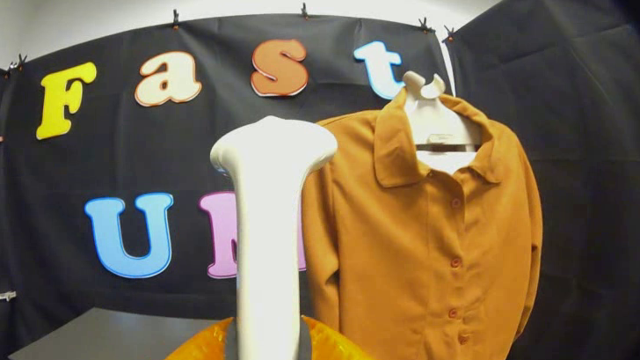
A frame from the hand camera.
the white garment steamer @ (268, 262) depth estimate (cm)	12
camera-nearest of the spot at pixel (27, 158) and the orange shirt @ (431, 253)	orange shirt @ (431, 253)
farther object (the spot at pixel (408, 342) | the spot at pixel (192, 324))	spot at pixel (192, 324)
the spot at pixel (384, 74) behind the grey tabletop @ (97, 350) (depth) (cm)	76
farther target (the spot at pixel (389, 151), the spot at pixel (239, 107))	spot at pixel (239, 107)
